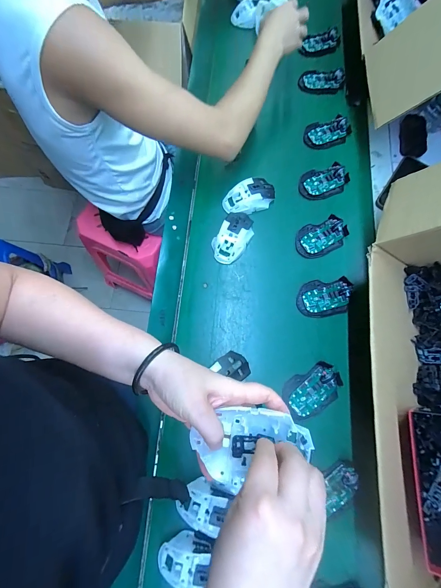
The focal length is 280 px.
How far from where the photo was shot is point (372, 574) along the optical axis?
0.431 metres

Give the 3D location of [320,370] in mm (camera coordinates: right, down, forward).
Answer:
(185, 141, 507)

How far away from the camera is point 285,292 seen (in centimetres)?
55.5

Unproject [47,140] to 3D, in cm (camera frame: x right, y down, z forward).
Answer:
(-31.1, -27.7, 49.6)

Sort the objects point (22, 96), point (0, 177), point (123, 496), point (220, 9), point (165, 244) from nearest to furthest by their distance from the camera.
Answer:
1. point (123, 496)
2. point (22, 96)
3. point (165, 244)
4. point (220, 9)
5. point (0, 177)

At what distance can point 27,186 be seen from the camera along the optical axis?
1487mm

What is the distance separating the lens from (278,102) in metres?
0.689

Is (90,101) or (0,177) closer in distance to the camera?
(90,101)

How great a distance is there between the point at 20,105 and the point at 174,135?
24.5 centimetres

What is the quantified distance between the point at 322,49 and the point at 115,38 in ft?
2.056

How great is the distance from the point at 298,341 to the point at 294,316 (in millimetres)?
48

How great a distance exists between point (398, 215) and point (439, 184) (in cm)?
7.9

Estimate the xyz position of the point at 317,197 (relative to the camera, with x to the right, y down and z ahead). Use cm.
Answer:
(21.8, -21.6, 62.0)

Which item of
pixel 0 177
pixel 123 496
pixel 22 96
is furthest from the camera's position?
pixel 0 177

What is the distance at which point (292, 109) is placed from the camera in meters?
0.691

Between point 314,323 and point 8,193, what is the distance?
5.789ft

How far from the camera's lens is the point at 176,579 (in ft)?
1.329

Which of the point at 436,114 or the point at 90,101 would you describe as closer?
the point at 90,101

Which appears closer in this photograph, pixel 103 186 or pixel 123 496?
pixel 123 496

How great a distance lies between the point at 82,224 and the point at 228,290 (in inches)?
24.63

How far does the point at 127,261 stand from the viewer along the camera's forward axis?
2.989ft

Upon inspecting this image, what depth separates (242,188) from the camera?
582 mm

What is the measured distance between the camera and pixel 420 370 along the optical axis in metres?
0.476
